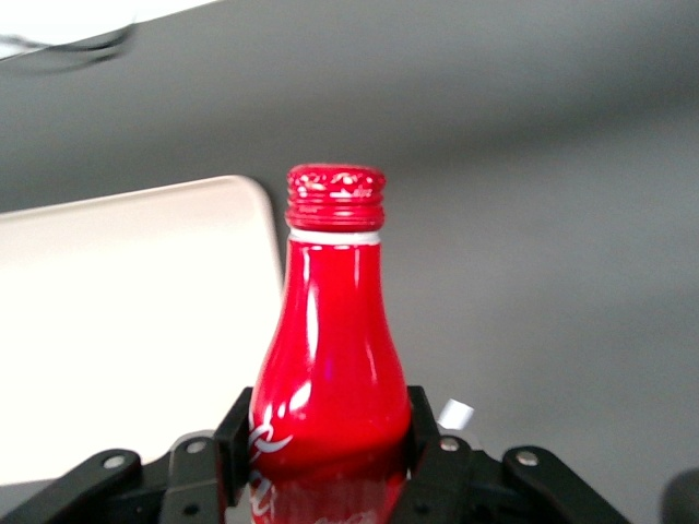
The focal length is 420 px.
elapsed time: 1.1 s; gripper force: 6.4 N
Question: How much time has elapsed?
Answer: 1.1 s

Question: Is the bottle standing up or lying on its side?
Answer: The bottle is standing upright.

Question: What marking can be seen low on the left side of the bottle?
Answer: White curly script lettering

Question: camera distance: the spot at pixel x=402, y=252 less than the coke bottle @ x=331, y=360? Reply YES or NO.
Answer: NO

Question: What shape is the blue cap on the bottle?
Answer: The cap is round, but red, not blue.

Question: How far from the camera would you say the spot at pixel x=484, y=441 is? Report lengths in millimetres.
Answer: 403 millimetres

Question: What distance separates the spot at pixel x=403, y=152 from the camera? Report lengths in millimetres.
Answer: 395 millimetres

